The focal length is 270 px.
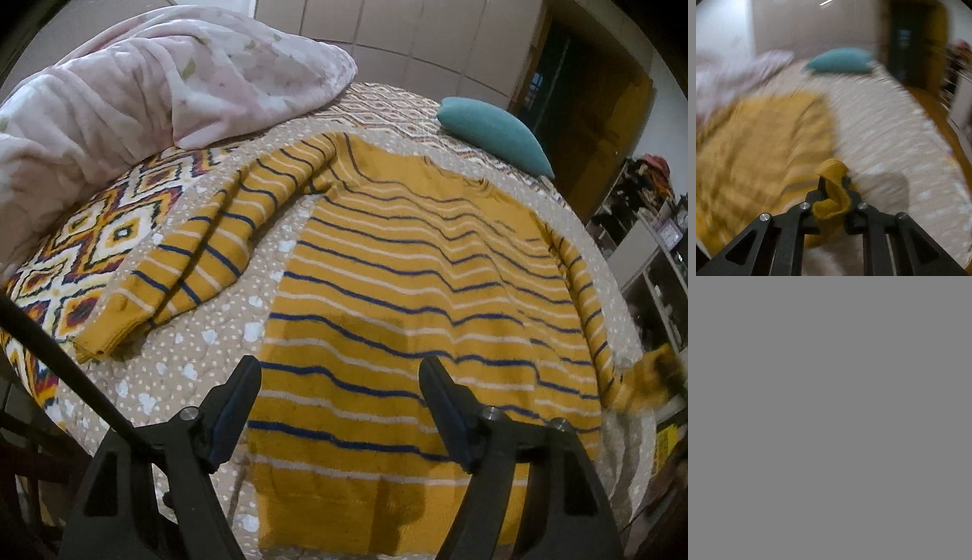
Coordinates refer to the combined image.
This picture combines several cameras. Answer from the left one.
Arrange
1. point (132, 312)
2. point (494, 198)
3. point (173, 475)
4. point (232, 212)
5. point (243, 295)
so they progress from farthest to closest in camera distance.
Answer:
point (494, 198), point (232, 212), point (243, 295), point (132, 312), point (173, 475)

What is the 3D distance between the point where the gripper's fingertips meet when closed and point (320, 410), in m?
0.046

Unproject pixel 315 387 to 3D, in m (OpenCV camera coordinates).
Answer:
(-0.016, 0.063, 0.159)

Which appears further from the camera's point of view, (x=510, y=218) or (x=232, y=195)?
(x=510, y=218)

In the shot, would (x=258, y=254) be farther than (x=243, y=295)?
Yes

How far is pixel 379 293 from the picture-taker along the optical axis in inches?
9.13

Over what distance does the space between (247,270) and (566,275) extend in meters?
0.449

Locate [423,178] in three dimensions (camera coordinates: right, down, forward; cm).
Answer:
(13.5, -17.8, 38.9)

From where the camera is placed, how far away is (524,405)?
16.1 centimetres

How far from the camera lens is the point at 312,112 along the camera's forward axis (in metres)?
0.587

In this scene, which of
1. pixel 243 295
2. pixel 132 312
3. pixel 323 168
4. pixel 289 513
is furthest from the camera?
pixel 323 168

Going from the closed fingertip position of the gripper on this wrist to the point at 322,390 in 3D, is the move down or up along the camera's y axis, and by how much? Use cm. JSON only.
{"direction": "down", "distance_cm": 2.9}

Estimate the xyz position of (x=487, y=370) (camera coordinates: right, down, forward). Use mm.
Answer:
(122, 68, 187)

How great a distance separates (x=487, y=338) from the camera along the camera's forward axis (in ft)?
0.657

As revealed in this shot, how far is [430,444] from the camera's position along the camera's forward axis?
0.491ft

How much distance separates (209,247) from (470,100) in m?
0.948

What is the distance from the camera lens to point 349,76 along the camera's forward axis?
0.759 metres

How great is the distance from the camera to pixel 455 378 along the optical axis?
0.181 meters

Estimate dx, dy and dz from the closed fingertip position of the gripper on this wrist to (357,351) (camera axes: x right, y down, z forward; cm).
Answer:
(1.3, 1.3, 6.2)

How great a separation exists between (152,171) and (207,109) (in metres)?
0.136

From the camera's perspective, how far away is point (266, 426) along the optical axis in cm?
13.7

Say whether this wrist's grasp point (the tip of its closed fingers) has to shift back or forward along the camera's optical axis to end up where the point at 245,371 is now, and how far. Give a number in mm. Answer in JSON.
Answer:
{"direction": "back", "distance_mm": 40}

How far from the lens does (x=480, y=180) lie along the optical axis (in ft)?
1.410

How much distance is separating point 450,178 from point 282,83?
1.347 feet

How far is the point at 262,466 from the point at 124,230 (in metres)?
0.306

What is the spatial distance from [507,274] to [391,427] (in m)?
0.236
